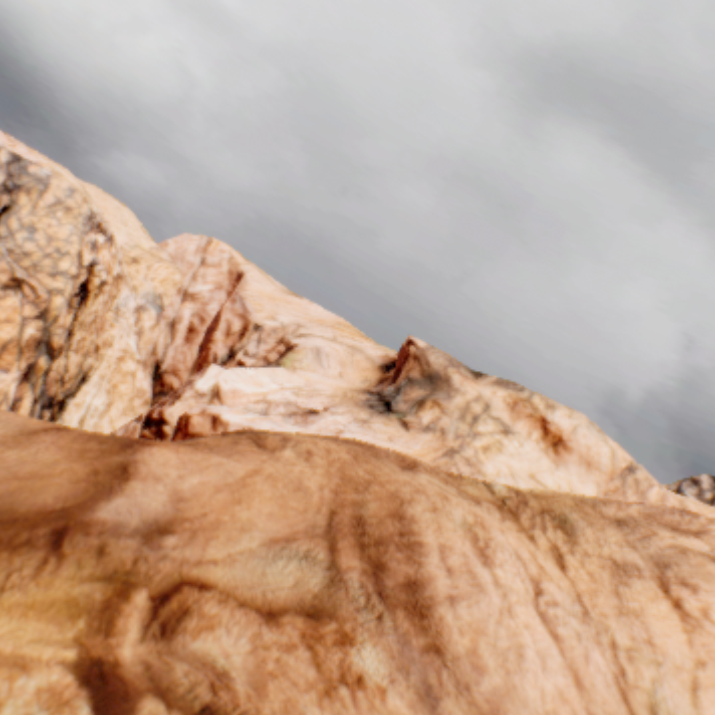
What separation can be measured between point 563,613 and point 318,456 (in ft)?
10.1

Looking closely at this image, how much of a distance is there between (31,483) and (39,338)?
31.9 m

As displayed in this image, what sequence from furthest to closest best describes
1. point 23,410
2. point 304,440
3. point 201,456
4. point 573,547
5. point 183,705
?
point 23,410
point 573,547
point 304,440
point 201,456
point 183,705

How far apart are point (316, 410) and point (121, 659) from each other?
104 feet

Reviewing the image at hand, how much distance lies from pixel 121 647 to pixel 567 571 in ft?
18.9

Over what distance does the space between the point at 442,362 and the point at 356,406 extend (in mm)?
6474

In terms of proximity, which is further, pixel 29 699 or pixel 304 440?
pixel 304 440

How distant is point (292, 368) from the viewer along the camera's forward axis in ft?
133

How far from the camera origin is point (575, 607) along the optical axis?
750 cm

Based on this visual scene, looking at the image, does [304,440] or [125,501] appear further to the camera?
[304,440]

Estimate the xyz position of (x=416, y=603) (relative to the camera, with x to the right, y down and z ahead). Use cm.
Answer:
(55, 211, 611)

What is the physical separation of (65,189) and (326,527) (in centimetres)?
3374

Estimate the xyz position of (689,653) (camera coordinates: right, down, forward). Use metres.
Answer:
(3.61, 3.11, 7.35)

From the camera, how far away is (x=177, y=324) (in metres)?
49.8

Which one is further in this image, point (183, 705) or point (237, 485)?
point (237, 485)

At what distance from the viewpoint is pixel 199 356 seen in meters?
46.3

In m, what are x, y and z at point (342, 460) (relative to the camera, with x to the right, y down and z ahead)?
(-0.15, 1.15, 7.90)

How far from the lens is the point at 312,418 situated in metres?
35.9

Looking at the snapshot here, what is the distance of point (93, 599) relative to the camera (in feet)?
16.6

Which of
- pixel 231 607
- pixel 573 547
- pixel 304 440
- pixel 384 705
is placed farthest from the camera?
pixel 573 547

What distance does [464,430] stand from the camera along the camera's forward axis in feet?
115

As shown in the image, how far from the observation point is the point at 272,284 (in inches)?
1984

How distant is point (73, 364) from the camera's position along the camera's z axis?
38475 mm
